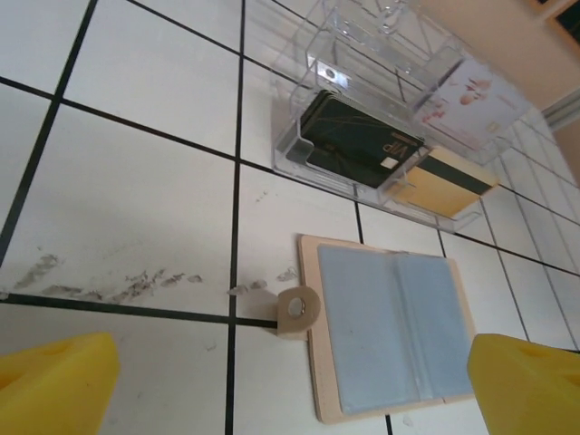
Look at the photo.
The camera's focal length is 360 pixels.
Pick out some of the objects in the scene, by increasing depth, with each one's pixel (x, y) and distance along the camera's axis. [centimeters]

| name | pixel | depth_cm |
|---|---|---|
| beige card holder | [302, 314] | 17.0 |
| black VIP card | [351, 143] | 24.1 |
| clear acrylic card organizer | [385, 56] | 42.1 |

